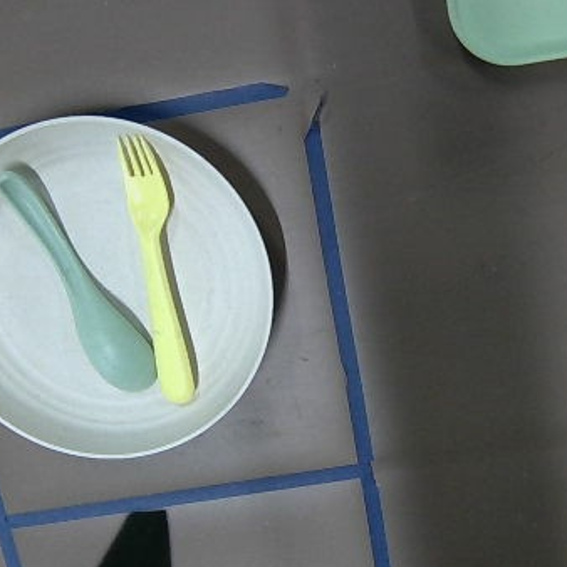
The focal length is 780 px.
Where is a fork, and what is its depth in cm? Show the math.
Pixel: (145, 182)
Edges: (137, 134), (182, 404)
Size in the image = √((182 - 137)² + (404 - 134)²) = 274 px
True size ≈ 16.2 cm
Distance = focal length · true size / size in the image = 780 · 16.2 / 274 = 46.1 cm
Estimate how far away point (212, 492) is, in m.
0.506
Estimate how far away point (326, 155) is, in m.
0.454
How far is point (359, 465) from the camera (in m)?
0.498
